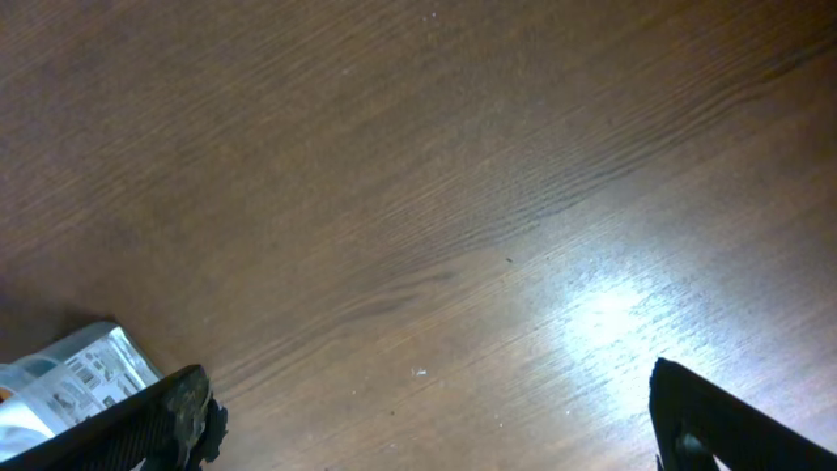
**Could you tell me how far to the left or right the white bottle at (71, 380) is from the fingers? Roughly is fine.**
Left 0.21 m.

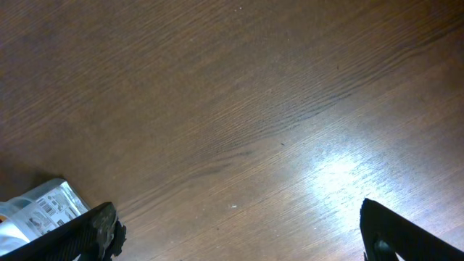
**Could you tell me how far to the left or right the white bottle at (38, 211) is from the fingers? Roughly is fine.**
Left 0.21 m.

